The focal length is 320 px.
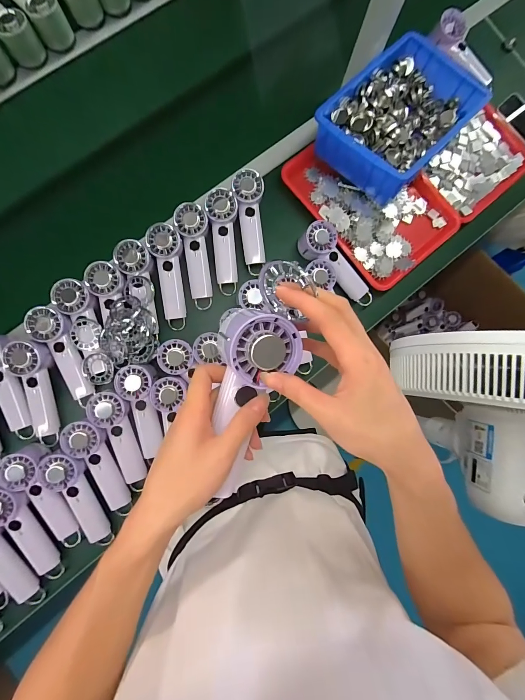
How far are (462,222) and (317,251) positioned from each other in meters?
0.334

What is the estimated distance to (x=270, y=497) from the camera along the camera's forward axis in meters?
0.355

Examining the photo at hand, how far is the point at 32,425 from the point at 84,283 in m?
0.276

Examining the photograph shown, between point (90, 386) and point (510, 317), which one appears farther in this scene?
point (510, 317)

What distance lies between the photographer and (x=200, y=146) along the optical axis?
727 millimetres

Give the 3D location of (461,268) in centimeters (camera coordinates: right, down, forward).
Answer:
(74.9, -30.5, 122.0)

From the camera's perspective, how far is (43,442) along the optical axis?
0.598m

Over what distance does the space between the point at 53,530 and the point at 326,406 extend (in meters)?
0.598

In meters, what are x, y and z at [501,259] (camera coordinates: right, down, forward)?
(0.849, -0.320, 1.151)

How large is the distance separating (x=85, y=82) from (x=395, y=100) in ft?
2.312

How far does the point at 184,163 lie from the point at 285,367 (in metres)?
0.658

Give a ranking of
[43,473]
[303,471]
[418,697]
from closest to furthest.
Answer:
[418,697]
[303,471]
[43,473]

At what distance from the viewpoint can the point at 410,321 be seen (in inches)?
55.36

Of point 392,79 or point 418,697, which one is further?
point 392,79

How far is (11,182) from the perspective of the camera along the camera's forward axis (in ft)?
2.452

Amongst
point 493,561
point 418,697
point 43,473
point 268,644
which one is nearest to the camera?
point 418,697

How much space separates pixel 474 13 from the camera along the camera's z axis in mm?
796

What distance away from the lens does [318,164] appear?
709 mm

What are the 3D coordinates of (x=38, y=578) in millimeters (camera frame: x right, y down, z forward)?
(-395, 401, 570)

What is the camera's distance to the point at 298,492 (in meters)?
0.360

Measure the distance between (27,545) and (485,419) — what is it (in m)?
0.758

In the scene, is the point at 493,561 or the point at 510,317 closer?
the point at 510,317

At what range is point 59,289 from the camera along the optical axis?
572 millimetres
